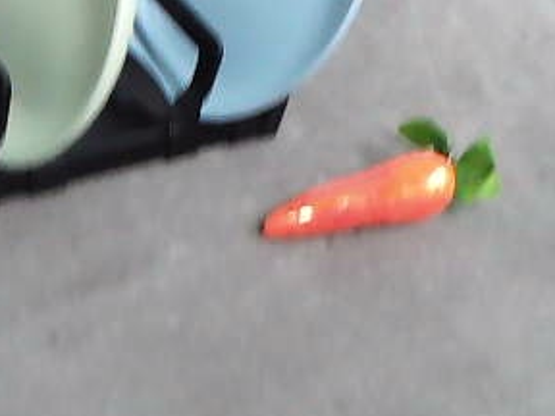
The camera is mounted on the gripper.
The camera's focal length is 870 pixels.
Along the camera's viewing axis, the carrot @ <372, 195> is 555mm out.
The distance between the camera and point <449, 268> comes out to 568mm.
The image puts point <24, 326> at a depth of 437mm.
